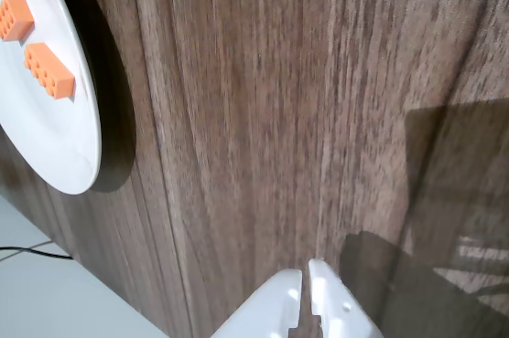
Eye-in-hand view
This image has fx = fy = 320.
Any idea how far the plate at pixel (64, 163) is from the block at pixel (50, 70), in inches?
3.1 in

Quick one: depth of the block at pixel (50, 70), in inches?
8.1 in

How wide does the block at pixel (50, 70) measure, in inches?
0.8 in

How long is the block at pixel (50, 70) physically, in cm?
4.3 cm

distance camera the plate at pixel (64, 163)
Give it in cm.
25.0 cm

